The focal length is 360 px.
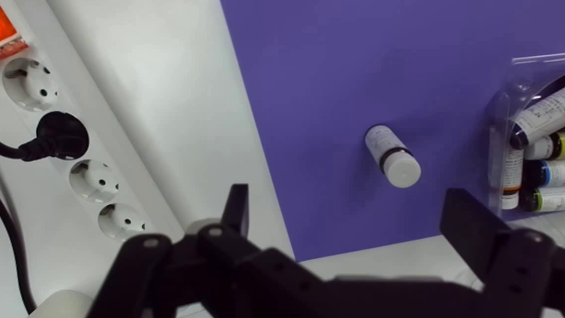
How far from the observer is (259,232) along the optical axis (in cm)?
35.3

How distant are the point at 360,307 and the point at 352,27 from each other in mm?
245

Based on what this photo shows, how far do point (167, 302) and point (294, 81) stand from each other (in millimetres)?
218

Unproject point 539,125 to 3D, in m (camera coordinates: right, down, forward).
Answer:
(0.180, -0.024, 0.256)

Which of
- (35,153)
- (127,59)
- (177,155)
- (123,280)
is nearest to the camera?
(123,280)

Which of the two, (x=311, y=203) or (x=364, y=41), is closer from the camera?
(x=364, y=41)

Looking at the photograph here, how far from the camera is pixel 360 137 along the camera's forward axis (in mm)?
313

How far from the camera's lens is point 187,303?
0.115 meters

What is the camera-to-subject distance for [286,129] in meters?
0.311

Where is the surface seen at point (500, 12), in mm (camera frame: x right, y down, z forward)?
(164, -111, 275)

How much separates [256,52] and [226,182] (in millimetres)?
120

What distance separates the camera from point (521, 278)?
89 mm

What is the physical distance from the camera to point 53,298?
371 millimetres

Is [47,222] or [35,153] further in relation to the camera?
[47,222]

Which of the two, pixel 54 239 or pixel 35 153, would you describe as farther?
pixel 54 239

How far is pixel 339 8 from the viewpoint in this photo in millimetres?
274

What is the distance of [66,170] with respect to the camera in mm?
289

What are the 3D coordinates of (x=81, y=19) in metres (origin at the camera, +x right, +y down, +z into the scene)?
(-0.157, -0.108, 0.281)

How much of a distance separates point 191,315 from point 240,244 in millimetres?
331

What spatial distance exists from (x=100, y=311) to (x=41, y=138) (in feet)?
0.759

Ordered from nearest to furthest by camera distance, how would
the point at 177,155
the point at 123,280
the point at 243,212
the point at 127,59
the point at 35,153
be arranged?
1. the point at 123,280
2. the point at 243,212
3. the point at 35,153
4. the point at 127,59
5. the point at 177,155

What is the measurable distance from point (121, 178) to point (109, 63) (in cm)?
9.5

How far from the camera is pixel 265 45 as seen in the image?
28.5 cm
